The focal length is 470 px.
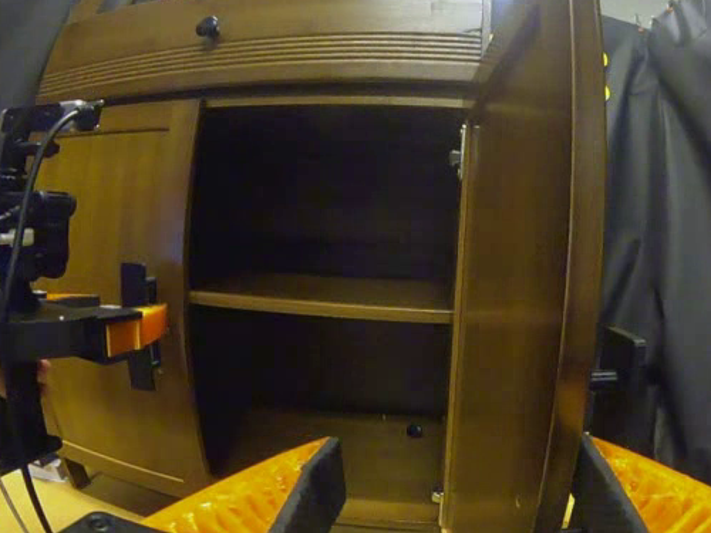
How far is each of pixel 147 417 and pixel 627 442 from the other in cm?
106.8

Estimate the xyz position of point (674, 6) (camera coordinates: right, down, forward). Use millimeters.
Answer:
(813, -819, 815)

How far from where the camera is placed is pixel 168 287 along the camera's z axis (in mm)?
449

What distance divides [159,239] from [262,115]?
0.180m

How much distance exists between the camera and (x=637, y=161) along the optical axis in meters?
0.996

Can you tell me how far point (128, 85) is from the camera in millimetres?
435

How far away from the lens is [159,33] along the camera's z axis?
0.431m

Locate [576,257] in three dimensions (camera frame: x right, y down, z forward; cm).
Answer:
(6.4, -0.3, 12.1)

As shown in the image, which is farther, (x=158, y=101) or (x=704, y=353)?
(x=704, y=353)

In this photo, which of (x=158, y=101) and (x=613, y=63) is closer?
(x=158, y=101)

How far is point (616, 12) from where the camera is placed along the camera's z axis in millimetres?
1083

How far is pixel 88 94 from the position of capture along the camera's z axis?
1.460 feet

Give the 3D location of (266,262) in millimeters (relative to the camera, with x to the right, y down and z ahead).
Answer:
(-156, -8, 787)

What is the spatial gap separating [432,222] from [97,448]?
25.84 inches

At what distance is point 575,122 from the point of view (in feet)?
0.392

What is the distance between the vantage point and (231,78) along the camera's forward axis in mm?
412

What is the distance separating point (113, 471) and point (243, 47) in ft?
1.977

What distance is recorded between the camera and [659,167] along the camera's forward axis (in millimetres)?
927

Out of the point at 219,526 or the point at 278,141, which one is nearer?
the point at 219,526

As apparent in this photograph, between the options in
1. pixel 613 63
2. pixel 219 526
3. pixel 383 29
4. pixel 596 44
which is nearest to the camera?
pixel 219 526

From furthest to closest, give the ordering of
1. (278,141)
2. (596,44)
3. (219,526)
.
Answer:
(278,141), (596,44), (219,526)

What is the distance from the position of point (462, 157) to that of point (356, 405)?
0.634 m

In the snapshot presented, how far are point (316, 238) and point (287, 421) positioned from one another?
0.379 m
